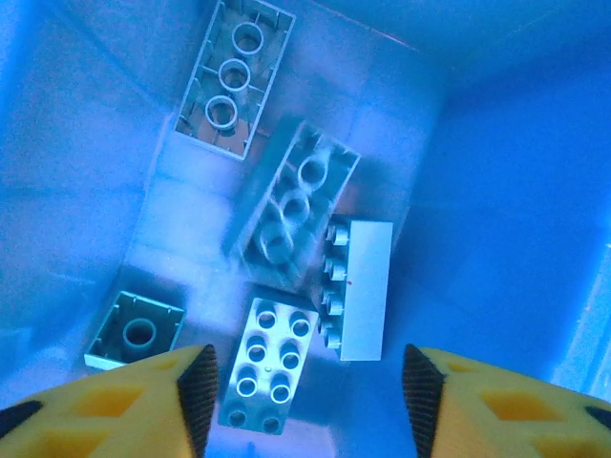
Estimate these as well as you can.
Operator: Would moving the gripper leftward in the image take it from the studs-up brick near (268, 364) toward the small hollow-side-up brick near (138, 330)?
Robot: yes
Operator: If the studs-up brick near (268, 364) and the small hollow-side-up brick near (138, 330) swapped places, which way would the studs-up brick near (268, 364) have to move across the image, right or left?
Robot: left
